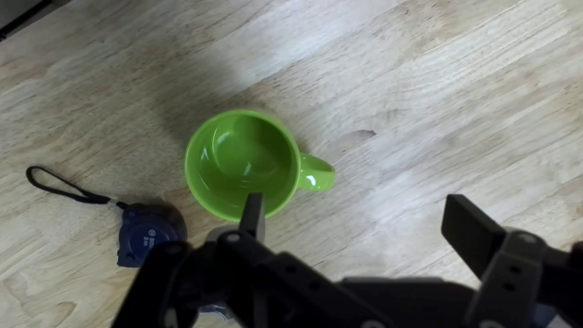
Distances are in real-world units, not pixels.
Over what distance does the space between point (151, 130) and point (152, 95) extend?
0.111ft

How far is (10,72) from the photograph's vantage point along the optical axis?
30.6 centimetres

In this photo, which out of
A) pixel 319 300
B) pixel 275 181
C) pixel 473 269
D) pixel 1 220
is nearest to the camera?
pixel 319 300

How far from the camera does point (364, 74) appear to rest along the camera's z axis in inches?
12.98

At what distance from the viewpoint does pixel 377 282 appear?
97 millimetres

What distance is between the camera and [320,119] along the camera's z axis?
337 millimetres

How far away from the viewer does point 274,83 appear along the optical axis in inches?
12.82

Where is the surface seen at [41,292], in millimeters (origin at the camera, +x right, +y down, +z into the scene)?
(-270, 136, 360)

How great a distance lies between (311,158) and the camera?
300 millimetres

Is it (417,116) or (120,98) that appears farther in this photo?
(417,116)

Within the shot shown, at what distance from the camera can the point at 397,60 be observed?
0.33 meters

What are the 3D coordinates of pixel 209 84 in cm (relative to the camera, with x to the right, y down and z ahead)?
(-8.0, -7.8, 32.2)

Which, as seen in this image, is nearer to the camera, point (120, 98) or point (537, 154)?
point (120, 98)

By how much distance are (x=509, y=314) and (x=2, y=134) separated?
1.348 ft

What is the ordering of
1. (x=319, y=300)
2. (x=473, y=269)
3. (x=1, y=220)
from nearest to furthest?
1. (x=319, y=300)
2. (x=473, y=269)
3. (x=1, y=220)

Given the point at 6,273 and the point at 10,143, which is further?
the point at 6,273

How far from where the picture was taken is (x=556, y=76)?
345mm

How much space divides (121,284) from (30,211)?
117 mm

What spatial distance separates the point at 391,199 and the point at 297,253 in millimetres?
119

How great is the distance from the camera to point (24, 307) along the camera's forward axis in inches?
14.26

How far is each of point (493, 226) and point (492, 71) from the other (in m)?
0.27

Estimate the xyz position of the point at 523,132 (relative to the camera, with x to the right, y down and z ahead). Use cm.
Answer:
(24.5, -3.6, 35.7)

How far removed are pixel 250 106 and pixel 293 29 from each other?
8.3 cm
